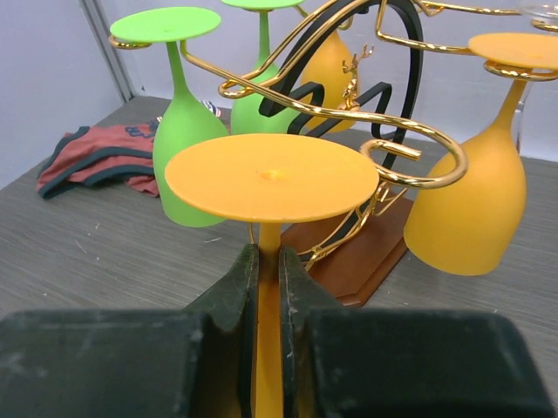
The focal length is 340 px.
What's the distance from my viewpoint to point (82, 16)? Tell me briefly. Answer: The range from the camera to point (82, 16) is 71.4 cm.
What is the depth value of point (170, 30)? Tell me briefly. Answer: Point (170, 30) has a depth from the camera of 23.0 cm.
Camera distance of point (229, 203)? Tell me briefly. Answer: The camera depth at point (229, 203) is 10.3 cm.
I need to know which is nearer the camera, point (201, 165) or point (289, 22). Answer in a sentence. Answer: Out of point (201, 165) and point (289, 22), closest to the camera is point (201, 165).
